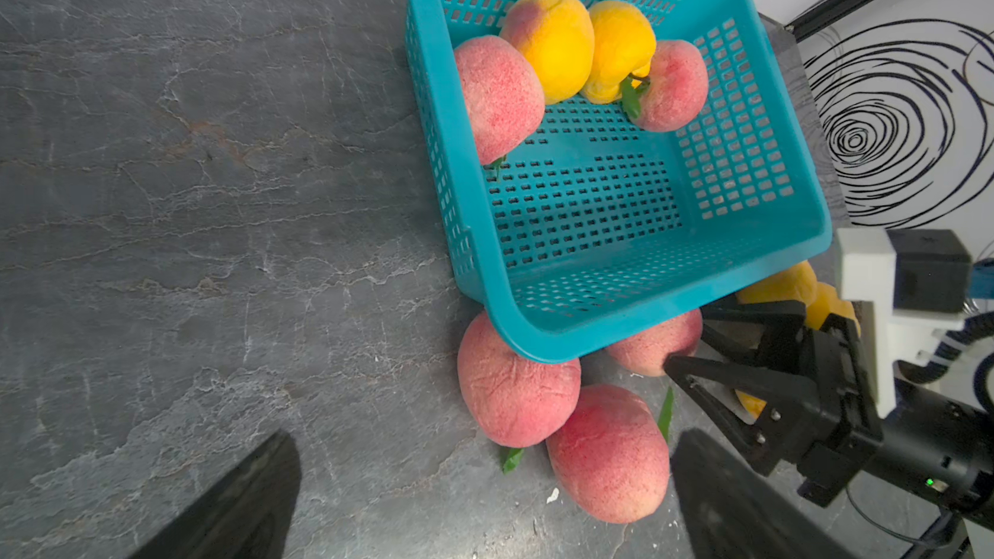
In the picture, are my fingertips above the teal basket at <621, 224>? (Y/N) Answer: N.
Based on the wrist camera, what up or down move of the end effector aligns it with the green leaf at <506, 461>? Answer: Just 15.8 centimetres down.
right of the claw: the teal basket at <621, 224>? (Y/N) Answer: Y
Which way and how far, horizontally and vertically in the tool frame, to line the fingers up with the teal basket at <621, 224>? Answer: It's 12.5 centimetres right and 7.9 centimetres down in the gripper's frame.
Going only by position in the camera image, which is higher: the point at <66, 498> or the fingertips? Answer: In the camera image, the fingertips appear higher than the point at <66, 498>.
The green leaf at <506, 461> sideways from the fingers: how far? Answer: Close to 1.4 centimetres right.
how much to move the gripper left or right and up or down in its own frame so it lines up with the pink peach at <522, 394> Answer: The alignment correction needed for the pink peach at <522, 394> in the tool frame is 2.0 centimetres right and 8.4 centimetres down.
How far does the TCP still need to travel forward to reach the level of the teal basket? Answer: 26.3 centimetres ahead.
